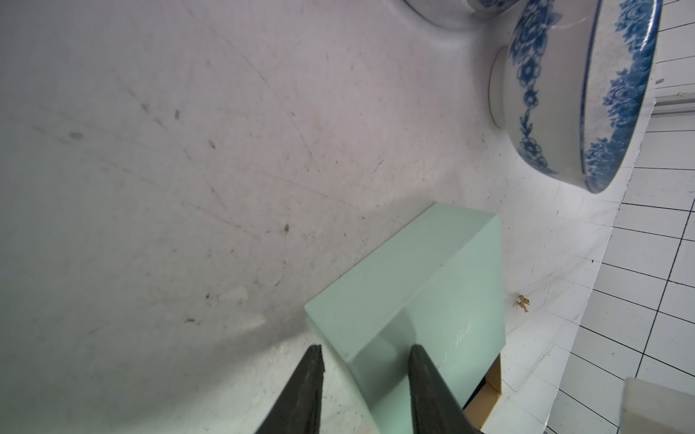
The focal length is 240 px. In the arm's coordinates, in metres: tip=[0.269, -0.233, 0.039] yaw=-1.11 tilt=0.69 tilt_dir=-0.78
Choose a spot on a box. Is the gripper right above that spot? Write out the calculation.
Box: pixel (413, 270)
Spot straight below the gripper: (354, 353)
Error right in the image: about 0.025 m
Error up in the image: about 0.028 m
Image right, in the arm's axes = (cos(yaw), sin(yaw)) = (cos(-1.11), sin(-1.11)) = (0.445, -0.896)
Image up, in the arm's axes = (-sin(yaw), cos(yaw)) = (0.896, 0.445)
Move = error right * image right + error up * image up = 0.025 * (0.445, -0.896) + 0.028 * (0.896, 0.445) = (0.036, -0.010) m
Target = tip + move = (0.269, -0.233) + (0.036, -0.010) = (0.305, -0.243) m
Distance to move = sqrt(0.036^2 + (-0.010)^2) = 0.037 m
Lined up (within 0.02 m)? 0.037 >= 0.02, so no
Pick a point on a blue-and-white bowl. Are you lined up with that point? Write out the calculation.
Blue-and-white bowl: pixel (563, 94)
Spot straight below the gripper: (354, 353)
Error right in the image: about 0.085 m
Error up in the image: about 0.092 m
Image right, in the arm's axes = (cos(yaw), sin(yaw)) = (cos(-1.11), sin(-1.11)) = (0.445, -0.896)
Image up, in the arm's axes = (-sin(yaw), cos(yaw)) = (0.896, 0.445)
Move = error right * image right + error up * image up = 0.085 * (0.445, -0.896) + 0.092 * (0.896, 0.445) = (0.120, -0.035) m
Target = tip + move = (0.269, -0.233) + (0.120, -0.035) = (0.389, -0.268) m
Distance to move = sqrt(0.120^2 + (-0.035)^2) = 0.125 m
Lined up (within 0.02 m)? 0.125 >= 0.02, so no
